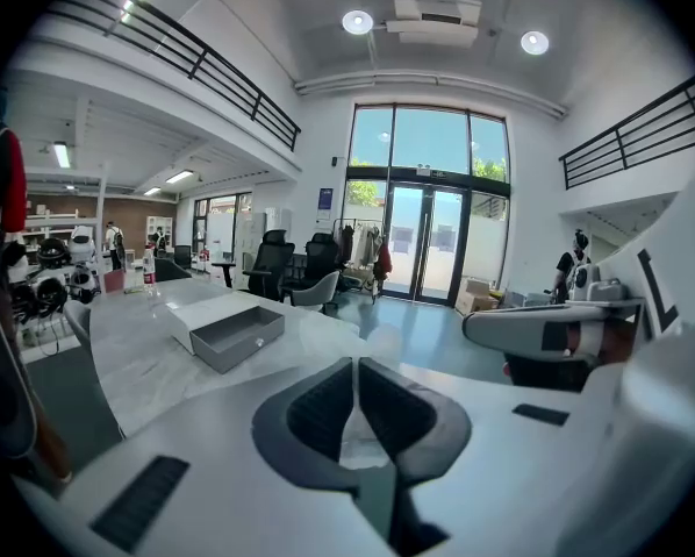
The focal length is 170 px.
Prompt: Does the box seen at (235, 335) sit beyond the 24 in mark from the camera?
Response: No.

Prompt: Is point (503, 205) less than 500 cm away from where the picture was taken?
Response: Yes.

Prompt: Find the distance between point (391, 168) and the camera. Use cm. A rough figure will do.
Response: 323 cm.

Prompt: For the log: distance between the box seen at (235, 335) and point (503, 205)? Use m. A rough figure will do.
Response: 4.67 m.

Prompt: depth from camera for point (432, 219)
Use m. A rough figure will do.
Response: 3.27 m.

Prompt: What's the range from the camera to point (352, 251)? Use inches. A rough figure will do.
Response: 142 in.

